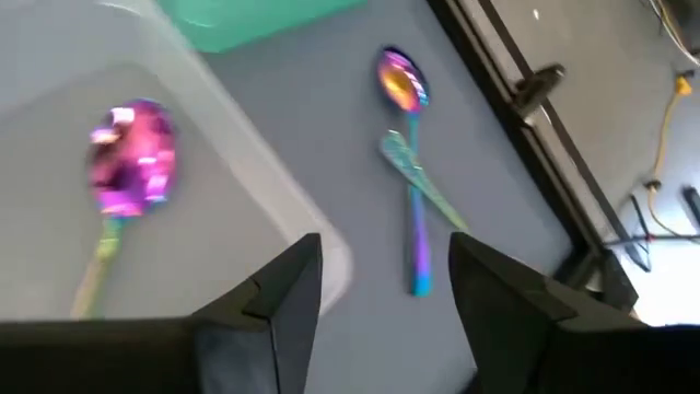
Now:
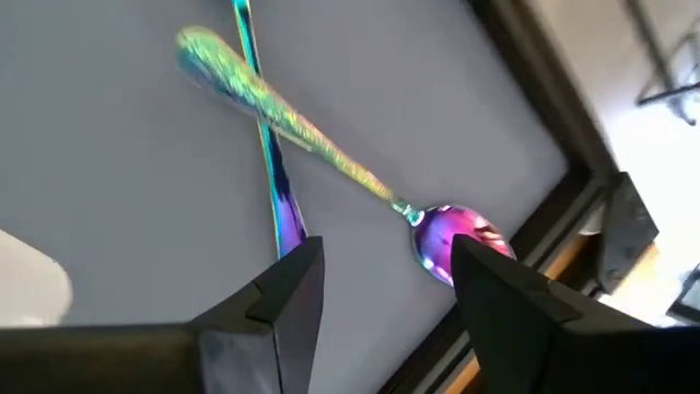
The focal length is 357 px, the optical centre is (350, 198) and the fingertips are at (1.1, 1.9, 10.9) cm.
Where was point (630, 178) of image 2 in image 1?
[613, 255]
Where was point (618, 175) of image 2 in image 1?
[605, 251]
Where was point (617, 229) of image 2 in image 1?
[611, 290]
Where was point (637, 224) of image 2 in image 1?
[622, 288]
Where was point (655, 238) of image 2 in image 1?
[635, 303]
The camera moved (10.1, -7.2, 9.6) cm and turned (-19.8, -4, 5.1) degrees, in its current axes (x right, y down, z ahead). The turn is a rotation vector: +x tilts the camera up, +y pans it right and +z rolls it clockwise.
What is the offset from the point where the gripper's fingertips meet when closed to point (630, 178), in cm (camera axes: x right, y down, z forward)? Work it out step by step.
Same point in image 1: (613, 255)
Lens distortion: small
With the camera's turn undone = (613, 255) rotated by (19.8, 4, -5.1) degrees = (657, 103)
Parallax in y = 103 - 178 = -75 px
Pixels from centre = 103 - 198 = -95 px
Depth = (focal length * move down - pixels from centre * move ahead) / parallax = (357 * (-7.2) - (-95) * 9.6) / (-75) = (-2570.4 - (-912)) / (-75) = -1658.4 / (-75) = 22.1 cm
Right of the camera: about 17.6 cm
Down from the camera: about -1.2 cm
Offset = (right, down, depth) - fingertips = (17.6, -1.2, 22.1) - (1.1, 1.9, 10.9) = (16.5, -3.1, 11.2) cm
Between the fingers? no
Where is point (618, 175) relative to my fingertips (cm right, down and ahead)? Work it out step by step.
Same point in image 1: (605, 251)
Lens distortion: small
With the camera's turn undone = (605, 251) rotated by (19.8, 4, -5.1) degrees = (649, 100)
Parallax in y = 100 - 175 = -75 px
Pixels from centre = 100 - 198 = -98 px
Depth = (focal length * move down - pixels from centre * move ahead) / parallax = (357 * (-7.2) - (-98) * 9.6) / (-75) = (-2570.4 - (-940.8)) / (-75) = -1629.6 / (-75) = 21.7 cm
Right of the camera: about 16.5 cm
Down from the camera: about -1.4 cm
Offset = (right, down, depth) - fingertips = (16.5, -1.4, 21.7) - (1.1, 1.9, 10.9) = (15.4, -3.3, 10.8) cm
Between the fingers? no
